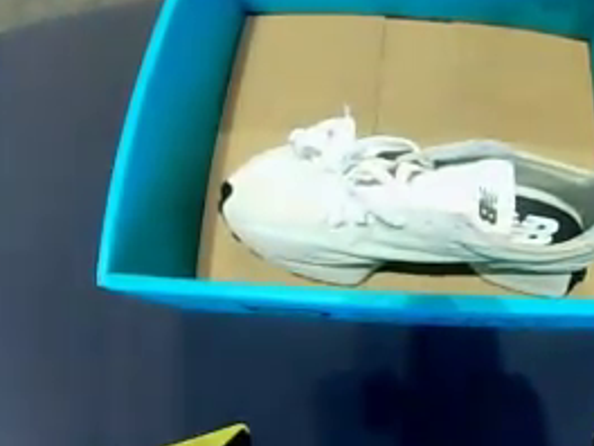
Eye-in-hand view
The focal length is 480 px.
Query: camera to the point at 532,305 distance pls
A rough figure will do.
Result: About 22 centimeters
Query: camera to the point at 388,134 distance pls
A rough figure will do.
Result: About 40 centimeters
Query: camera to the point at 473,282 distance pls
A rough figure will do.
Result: About 36 centimeters
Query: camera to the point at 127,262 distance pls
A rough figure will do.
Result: About 29 centimeters
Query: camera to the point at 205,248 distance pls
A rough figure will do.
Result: About 40 centimeters
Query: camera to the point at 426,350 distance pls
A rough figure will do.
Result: About 35 centimeters
